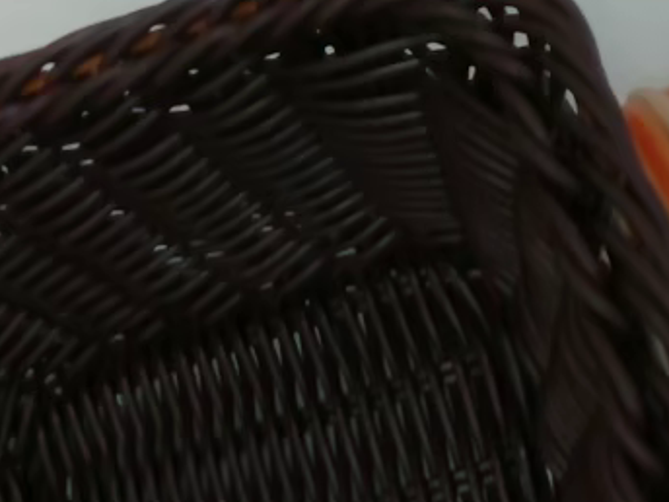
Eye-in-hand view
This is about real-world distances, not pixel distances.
point-to-point distance the point at column 457, row 409–the point at column 185, row 380: 0.072 metres
the point at column 393, row 417 z distance from camera: 0.307 metres
the point at column 506, row 366 range from camera: 0.306 metres
the point at column 465, row 376 camera distance: 0.307 metres
straight-line distance the point at column 465, row 376 to the point at column 393, row 417: 0.022 metres
